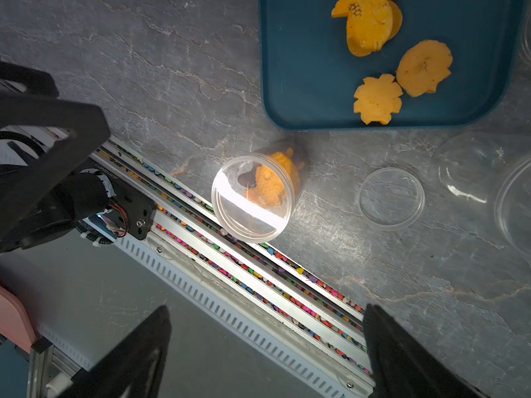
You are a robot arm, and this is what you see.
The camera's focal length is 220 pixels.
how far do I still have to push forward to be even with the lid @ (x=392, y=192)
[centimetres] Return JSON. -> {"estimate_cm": 16.2}
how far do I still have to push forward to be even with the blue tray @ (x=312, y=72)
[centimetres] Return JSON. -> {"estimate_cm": 20.3}
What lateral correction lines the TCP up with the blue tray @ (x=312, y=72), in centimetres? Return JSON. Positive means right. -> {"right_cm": 4.6}
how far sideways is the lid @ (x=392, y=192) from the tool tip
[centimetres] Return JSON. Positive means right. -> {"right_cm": 13.8}
